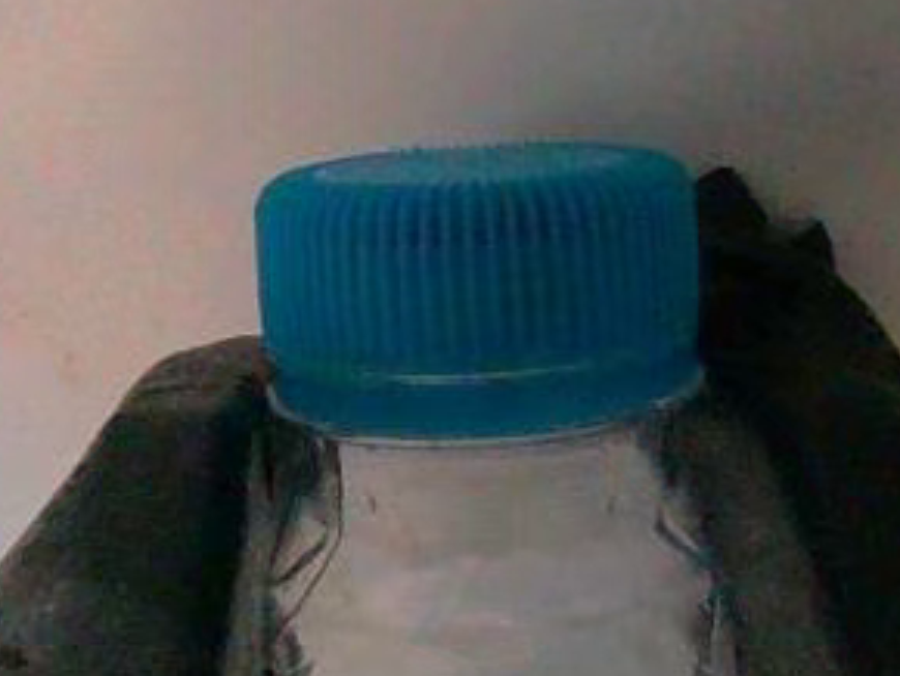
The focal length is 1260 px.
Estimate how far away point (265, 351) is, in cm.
8.6
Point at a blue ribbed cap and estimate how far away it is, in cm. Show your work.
Pixel: (451, 289)
Endpoints: (262, 289), (696, 289)
Apparent size = 696 - 262 = 434 px
True size ~ 2.8 cm
Distance from the camera = focal length * true size / apparent size = 1260 * 2.8 / 434 = 8.1 cm
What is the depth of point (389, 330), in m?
0.077
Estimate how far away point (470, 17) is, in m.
0.115
